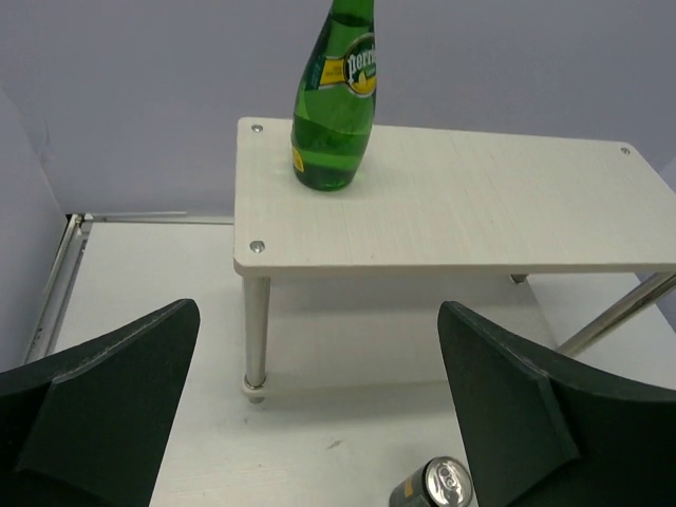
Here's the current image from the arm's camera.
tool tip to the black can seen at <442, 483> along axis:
11 mm
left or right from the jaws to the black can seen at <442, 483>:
right
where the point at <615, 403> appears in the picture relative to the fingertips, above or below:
below
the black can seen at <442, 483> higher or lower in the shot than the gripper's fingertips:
lower
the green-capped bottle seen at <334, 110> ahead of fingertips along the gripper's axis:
202 mm
